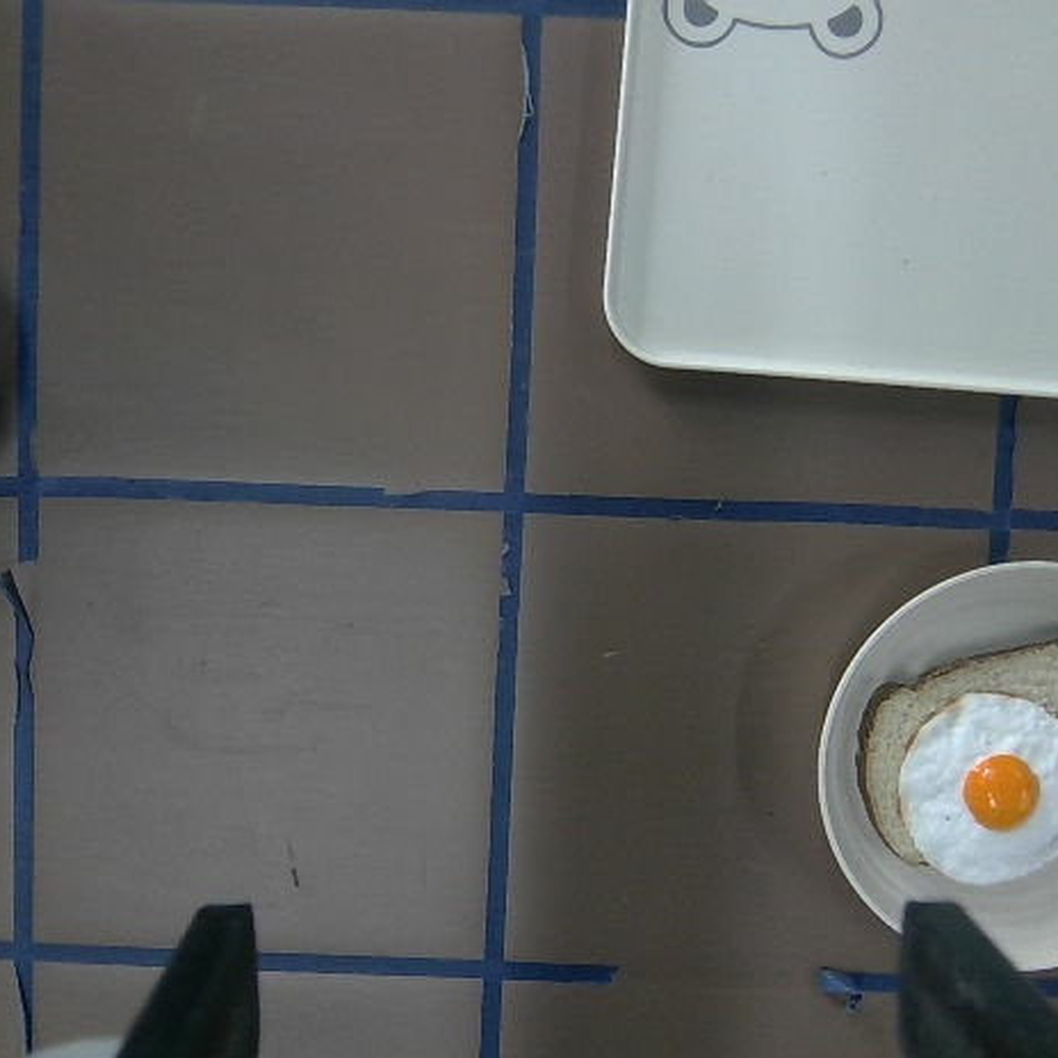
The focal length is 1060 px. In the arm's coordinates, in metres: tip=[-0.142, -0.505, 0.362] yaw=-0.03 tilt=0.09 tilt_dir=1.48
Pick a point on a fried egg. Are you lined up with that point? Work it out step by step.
Fried egg: pixel (995, 787)
Where the gripper would land: (515, 648)
Gap right in the image ≈ 0.223 m
Gap up in the image ≈ -0.066 m
Image right, in the arm's axes = (cos(yaw), sin(yaw)) = (cos(-0.03), sin(-0.03)) = (1.000, -0.030)
Image up, in the arm's axes = (-sin(yaw), cos(yaw)) = (0.030, 1.000)
Move = gap right × image right + gap up × image up = 0.223 × (1.000, -0.030) + (-0.066) × (0.030, 1.000) = (0.221, -0.073) m
Target = tip + move = (-0.142, -0.505) + (0.221, -0.073) = (0.079, -0.578) m
Distance to move = √(0.221² + (-0.073)²) = 0.233 m
Lined up (within 0.02 m)? 0.233 ≥ 0.02, so no
